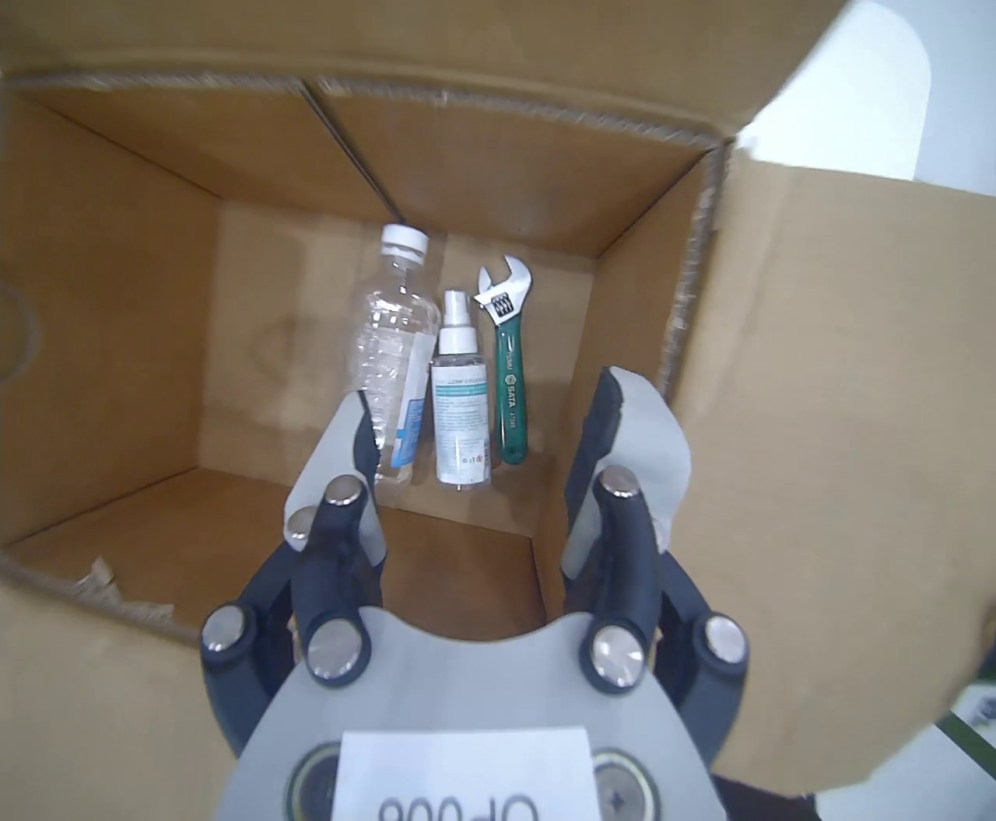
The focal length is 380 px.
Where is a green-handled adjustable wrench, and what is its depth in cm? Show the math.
Pixel: (503, 300)
Edge pixels: (500, 450), (503, 280)
Size in pixels = sqrt((503 - 500)^2 + (450 - 280)^2) = 170 px
Actual size ≈ 12.8 cm
Depth = focal length * actual size / size in pixels = 380 * 12.8 / 170 = 28.6 cm
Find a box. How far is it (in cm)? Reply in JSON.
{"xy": [205, 169], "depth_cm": 22.6}
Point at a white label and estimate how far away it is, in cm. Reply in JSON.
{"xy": [520, 773], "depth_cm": 4.5}
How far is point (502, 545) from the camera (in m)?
0.284
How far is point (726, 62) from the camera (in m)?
0.096
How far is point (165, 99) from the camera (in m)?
0.149
